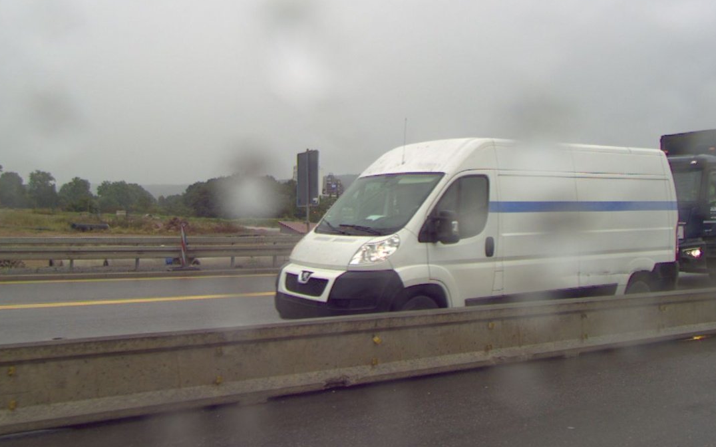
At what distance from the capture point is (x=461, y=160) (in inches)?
319

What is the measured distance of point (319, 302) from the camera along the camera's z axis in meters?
7.82

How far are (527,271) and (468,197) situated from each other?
1.23 m

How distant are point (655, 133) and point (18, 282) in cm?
1161

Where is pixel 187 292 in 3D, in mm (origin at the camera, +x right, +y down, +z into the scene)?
(-3162, 1234, 11915)

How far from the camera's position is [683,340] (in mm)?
8670

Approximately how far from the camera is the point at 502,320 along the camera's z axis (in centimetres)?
702

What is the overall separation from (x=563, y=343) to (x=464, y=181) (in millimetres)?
2015

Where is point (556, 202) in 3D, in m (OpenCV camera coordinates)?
(2.50, -0.25, 8.63)

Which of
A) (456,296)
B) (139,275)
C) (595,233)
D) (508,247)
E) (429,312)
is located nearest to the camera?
(429,312)

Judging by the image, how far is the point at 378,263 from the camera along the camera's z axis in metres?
7.54

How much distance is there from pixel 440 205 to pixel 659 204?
162 inches

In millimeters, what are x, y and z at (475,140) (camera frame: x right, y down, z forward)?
(1461, -1015, 8442)

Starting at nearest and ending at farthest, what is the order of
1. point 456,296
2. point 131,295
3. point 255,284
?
point 456,296, point 131,295, point 255,284

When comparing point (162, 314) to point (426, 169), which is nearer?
point (426, 169)

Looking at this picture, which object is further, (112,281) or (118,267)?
(118,267)

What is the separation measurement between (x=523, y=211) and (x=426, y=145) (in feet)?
5.39

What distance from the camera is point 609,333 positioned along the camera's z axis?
7990 millimetres

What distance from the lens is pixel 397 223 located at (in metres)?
7.70

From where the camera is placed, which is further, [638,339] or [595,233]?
[595,233]

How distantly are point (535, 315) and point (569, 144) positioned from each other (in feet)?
8.63

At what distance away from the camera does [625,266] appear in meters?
9.47

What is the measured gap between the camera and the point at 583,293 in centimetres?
868
